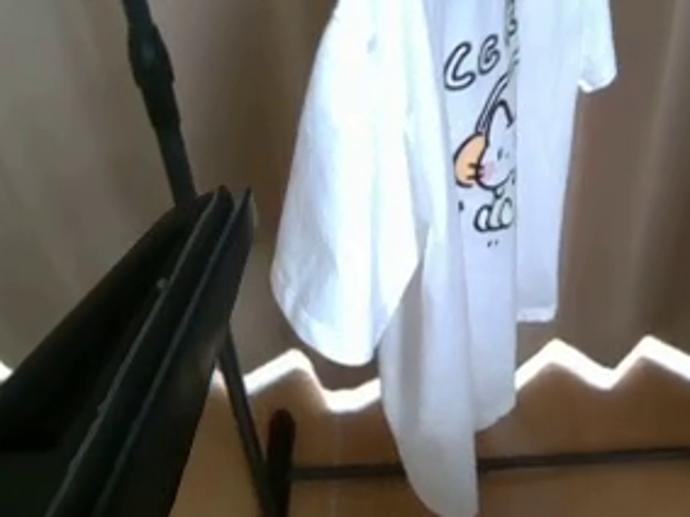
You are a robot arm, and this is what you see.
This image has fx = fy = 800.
Looking at the spot at pixel <576, 413> and the spot at pixel <79, 203>, the camera sits closer to the spot at pixel <79, 203>.
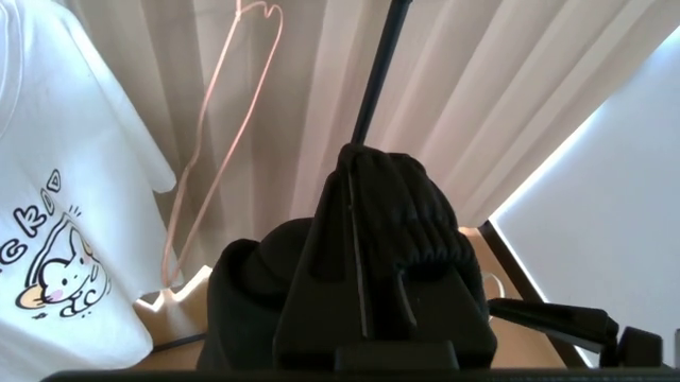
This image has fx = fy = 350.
Looking at the spot at pixel <404, 68> and the spot at pixel <148, 61>, the camera sits closer to the spot at pixel <148, 61>.
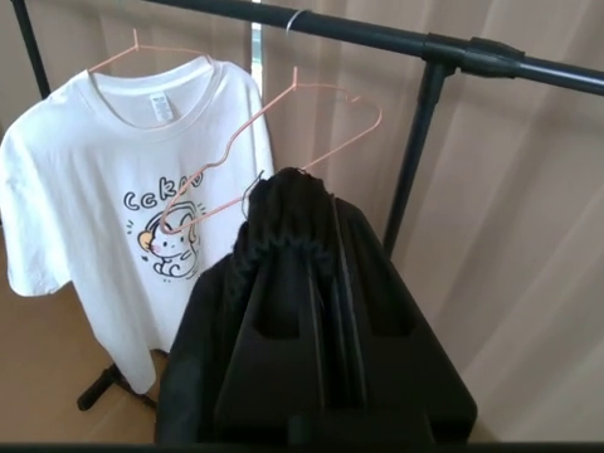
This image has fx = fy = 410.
Looking at the spot at pixel <283, 217> and the spot at pixel <71, 171>, the camera sits closer to the spot at pixel <283, 217>.
